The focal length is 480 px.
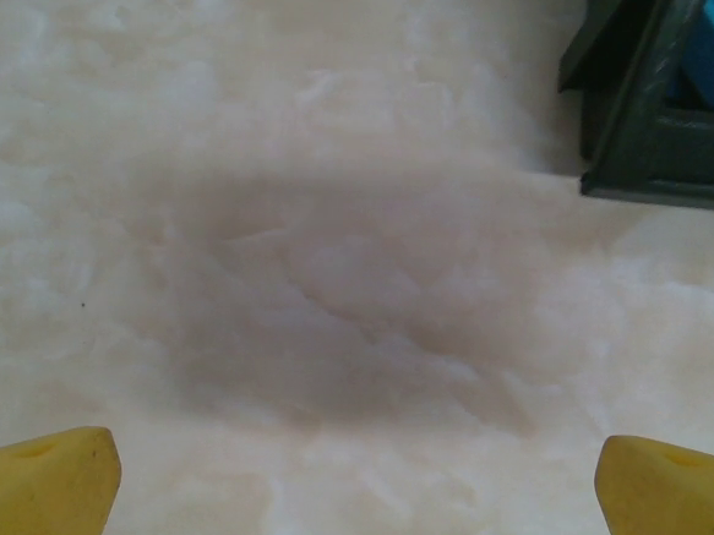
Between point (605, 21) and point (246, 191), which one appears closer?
point (605, 21)

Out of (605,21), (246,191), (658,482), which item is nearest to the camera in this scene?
(658,482)

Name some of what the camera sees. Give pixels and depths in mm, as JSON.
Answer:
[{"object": "black container", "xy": [663, 143], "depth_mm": 137}]

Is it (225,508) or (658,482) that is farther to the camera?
(225,508)

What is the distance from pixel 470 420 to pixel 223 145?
133 mm

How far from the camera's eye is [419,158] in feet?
0.59

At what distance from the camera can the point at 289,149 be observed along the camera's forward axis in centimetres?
18.2

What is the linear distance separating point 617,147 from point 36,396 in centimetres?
20.1

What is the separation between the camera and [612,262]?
171mm

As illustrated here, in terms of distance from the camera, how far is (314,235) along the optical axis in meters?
0.17

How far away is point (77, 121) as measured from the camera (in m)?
0.18

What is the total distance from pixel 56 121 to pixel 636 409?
0.771 ft

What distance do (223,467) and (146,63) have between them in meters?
0.16

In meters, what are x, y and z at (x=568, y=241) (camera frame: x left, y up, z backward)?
(-0.076, 0.009, -0.173)

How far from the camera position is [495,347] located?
16.4 cm

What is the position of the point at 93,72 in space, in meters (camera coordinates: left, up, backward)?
(0.104, 0.077, -0.191)

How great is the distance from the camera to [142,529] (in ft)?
0.49

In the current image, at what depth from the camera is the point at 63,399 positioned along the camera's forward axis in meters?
0.16
